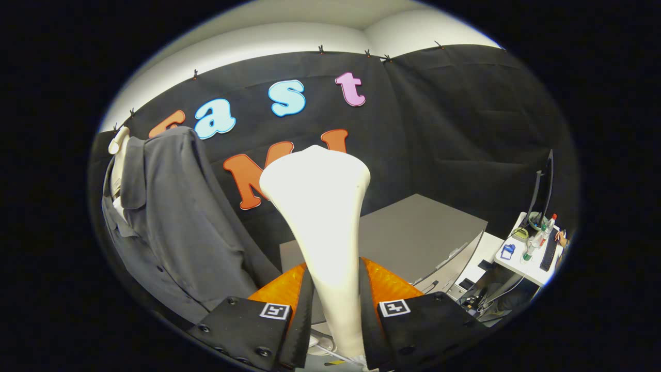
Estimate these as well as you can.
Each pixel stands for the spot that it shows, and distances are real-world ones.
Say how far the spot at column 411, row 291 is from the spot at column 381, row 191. 113.5 cm.
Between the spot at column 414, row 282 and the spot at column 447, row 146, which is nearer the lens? The spot at column 414, row 282.
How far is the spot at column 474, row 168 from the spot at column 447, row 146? 25.6 cm.
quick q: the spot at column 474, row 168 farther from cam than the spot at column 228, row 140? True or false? True.
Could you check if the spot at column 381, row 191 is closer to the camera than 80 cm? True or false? False.
